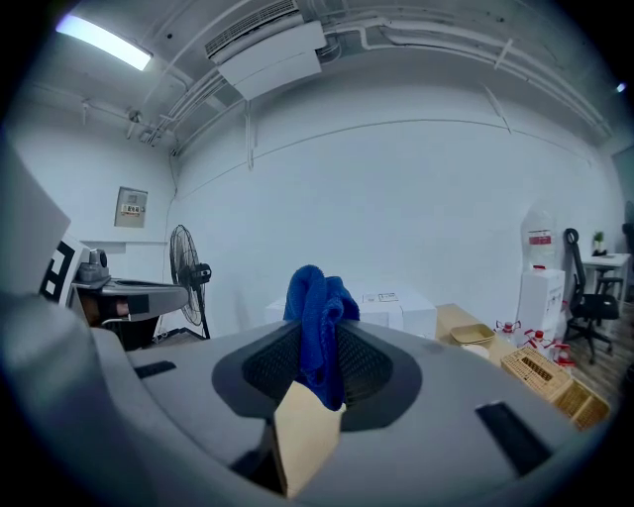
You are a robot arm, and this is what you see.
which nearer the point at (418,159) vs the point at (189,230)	The point at (418,159)
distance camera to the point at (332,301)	0.102 m
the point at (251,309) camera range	1.376 m
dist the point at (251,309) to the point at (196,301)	0.520 m
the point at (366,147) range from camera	1.051 m
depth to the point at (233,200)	1.476 m
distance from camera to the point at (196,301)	1.043 m
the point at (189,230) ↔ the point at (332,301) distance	2.535 m
